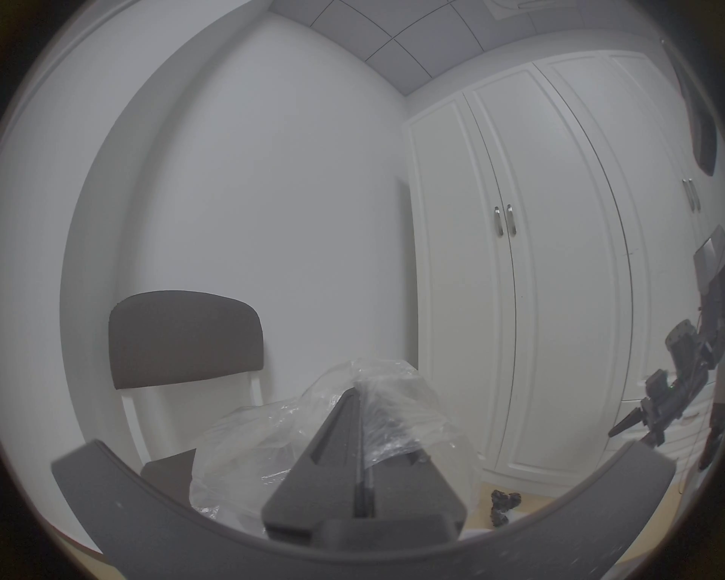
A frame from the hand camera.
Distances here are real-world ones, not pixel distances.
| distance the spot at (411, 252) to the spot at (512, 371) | 0.853 metres |
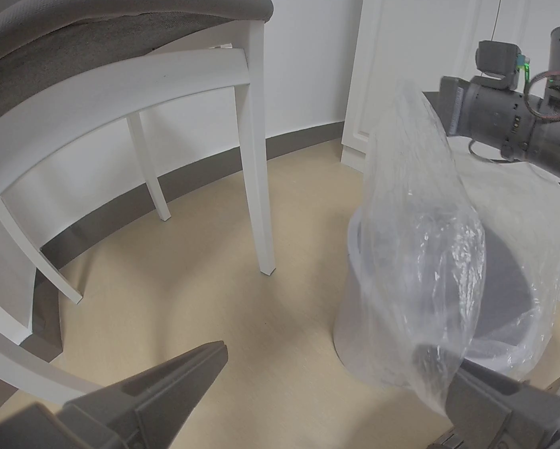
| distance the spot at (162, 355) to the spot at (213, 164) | 0.589 metres |
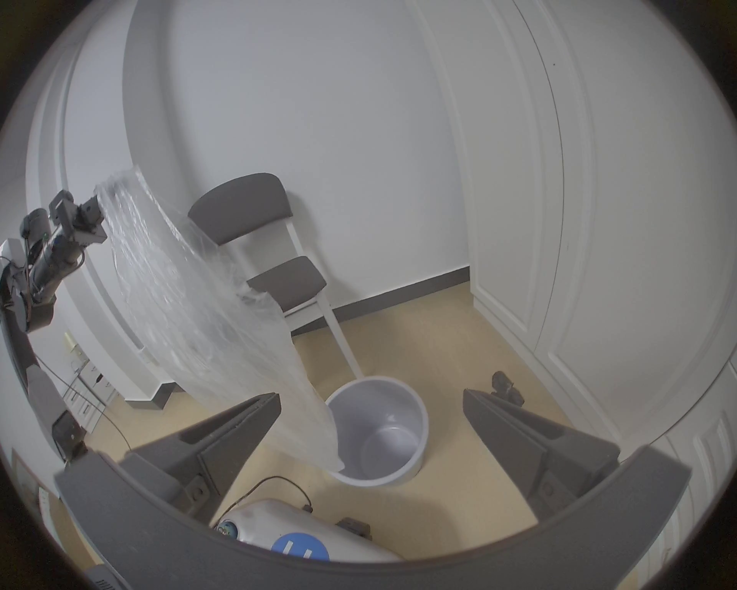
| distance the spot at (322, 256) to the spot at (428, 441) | 0.813 metres |
